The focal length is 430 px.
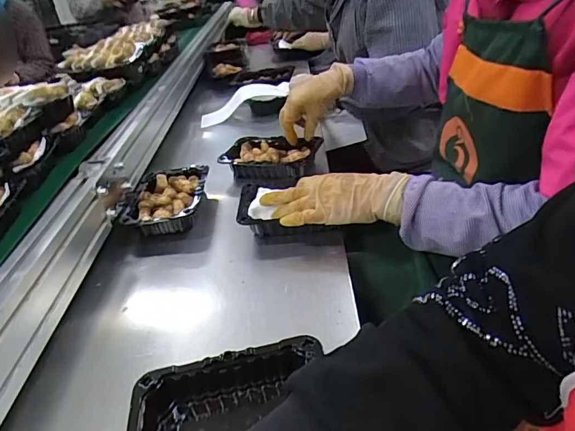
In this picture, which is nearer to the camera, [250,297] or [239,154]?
[250,297]

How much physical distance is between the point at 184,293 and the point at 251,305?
0.092 metres

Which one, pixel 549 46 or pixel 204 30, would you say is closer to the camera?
pixel 549 46

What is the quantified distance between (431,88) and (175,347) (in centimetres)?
66.9

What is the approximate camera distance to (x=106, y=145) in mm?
784

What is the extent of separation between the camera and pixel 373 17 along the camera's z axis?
0.947 m

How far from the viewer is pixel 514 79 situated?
0.468 m

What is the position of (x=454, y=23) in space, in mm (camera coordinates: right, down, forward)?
(265, -304, 693)

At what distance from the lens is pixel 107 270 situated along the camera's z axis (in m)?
0.630

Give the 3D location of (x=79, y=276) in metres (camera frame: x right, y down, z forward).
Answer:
(-0.285, 0.084, 0.583)

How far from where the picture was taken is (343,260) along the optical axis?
0.592 meters

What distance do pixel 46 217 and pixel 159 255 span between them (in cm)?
16.5

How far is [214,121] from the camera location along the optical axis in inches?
45.92

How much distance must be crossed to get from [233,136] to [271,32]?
0.906 meters

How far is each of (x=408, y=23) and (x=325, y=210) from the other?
0.520 m

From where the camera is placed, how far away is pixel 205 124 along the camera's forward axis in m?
1.161

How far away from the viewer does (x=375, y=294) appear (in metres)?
0.625

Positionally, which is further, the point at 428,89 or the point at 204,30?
the point at 204,30

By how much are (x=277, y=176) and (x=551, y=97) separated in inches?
18.19

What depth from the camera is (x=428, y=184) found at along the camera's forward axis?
54.6 cm

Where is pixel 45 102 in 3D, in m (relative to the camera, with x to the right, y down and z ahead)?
(-0.374, -0.174, 0.656)

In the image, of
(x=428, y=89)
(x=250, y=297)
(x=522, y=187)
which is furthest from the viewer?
(x=428, y=89)

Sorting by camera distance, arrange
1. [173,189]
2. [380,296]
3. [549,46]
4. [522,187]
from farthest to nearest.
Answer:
[173,189] > [380,296] > [522,187] > [549,46]
